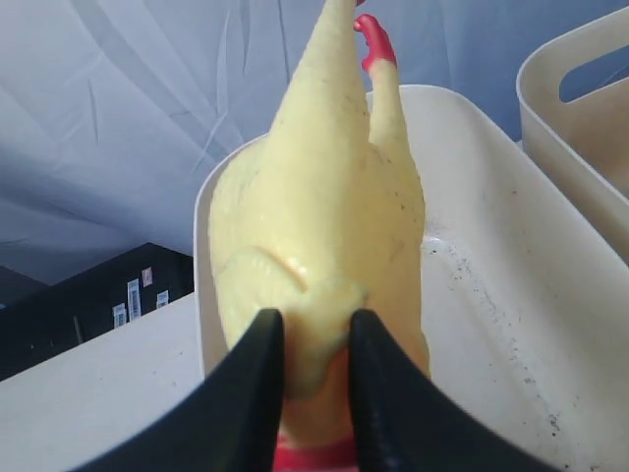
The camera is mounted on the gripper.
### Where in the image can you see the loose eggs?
I can't see the loose eggs here.

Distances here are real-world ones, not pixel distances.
### Kindly provide the distance between the spot at column 233, row 43 and the spot at column 98, row 191.
23.5 cm

### how much deeper in the frame is the spot at column 119, row 134 than the spot at column 371, row 213
36.9 cm

